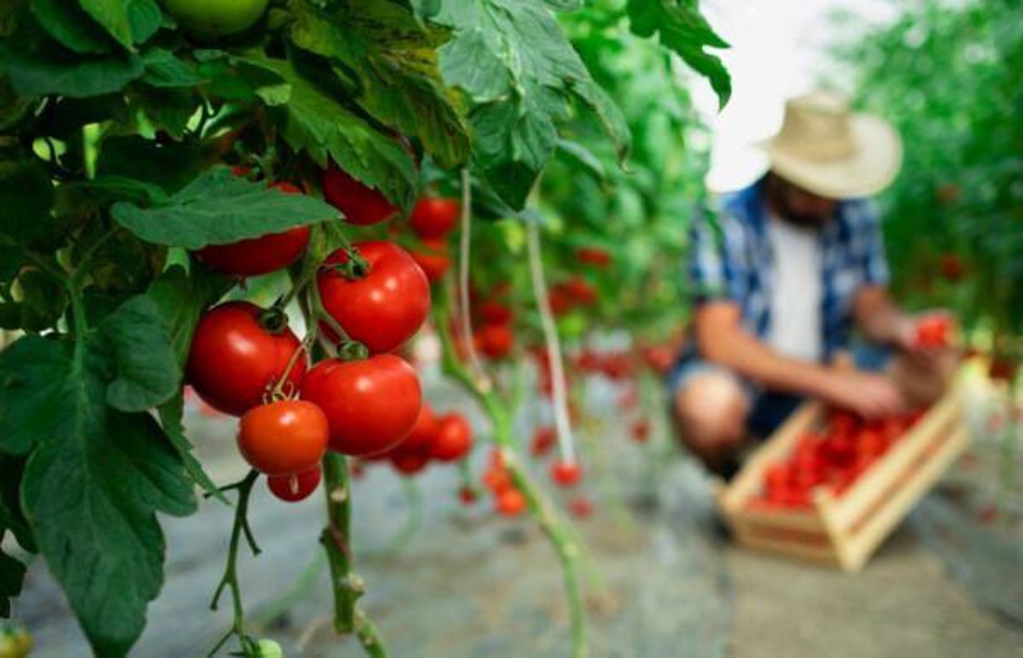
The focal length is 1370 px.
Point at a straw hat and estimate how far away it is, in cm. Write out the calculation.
Position in the image: (834, 147)
Endpoints: (774, 135), (897, 166)
Apparent size = √((897 − 774)² + (166 − 135)²) = 127 px
Actual size ≈ 24.8 cm
Depth = focal length × actual size / apparent size = 1370 × 24.8 / 127 = 267.5 cm
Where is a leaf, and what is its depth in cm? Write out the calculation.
Position in the image: (220, 212)
Endpoints: (115, 219), (333, 207)
Apparent size = √((333 − 115)² + (219 − 207)²) = 218 px
Actual size ≈ 14.9 cm
Depth = focal length × actual size / apparent size = 1370 × 14.9 / 218 = 93.6 cm
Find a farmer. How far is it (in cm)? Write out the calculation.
Position in the image: (798, 290)
Endpoints: (727, 474), (843, 99)
Apparent size = √((843 − 727)² + (474 − 99)²) = 393 px
Actual size ≈ 76.7 cm
Depth = focal length × actual size / apparent size = 1370 × 76.7 / 393 = 267.4 cm
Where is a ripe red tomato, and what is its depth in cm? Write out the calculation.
Position in the image: (365, 401)
Endpoints: (302, 387), (418, 415)
Apparent size = √((418 − 302)² + (415 − 387)²) = 119 px
Actual size ≈ 8.6 cm
Depth = focal length × actual size / apparent size = 1370 × 8.6 / 119 = 99.0 cm
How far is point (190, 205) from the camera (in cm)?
94.2
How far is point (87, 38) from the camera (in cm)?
91.8
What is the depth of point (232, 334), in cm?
97.0
